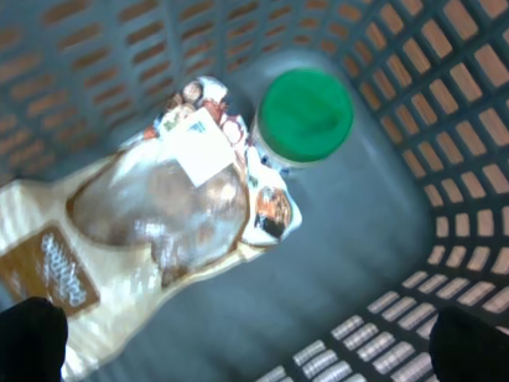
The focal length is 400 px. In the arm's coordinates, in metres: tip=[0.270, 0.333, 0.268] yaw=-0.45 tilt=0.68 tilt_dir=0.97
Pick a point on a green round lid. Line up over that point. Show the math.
Green round lid: at (305, 118)
Going straight down, the gripper lands at: (204, 281)
Offset right in the picture ≈ 0.064 m
Offset up in the picture ≈ 0.115 m
Picture right, in the arm's axes = (cos(yaw), sin(yaw)) = (cos(-0.45), sin(-0.45)) = (0.900, -0.435)
Picture up, in the arm's axes = (-sin(yaw), cos(yaw)) = (0.435, 0.900)
Move = offset right × picture right + offset up × picture up = 0.064 × (0.900, -0.435) + 0.115 × (0.435, 0.900) = (0.108, 0.076) m
New position = tip + move = (0.270, 0.333) + (0.108, 0.076) = (0.378, 0.409) m
Length of the move = √(0.108² + 0.076²) = 0.132 m
Lined up before the move (within 0.02 m)? 0.132 ≥ 0.02, so no
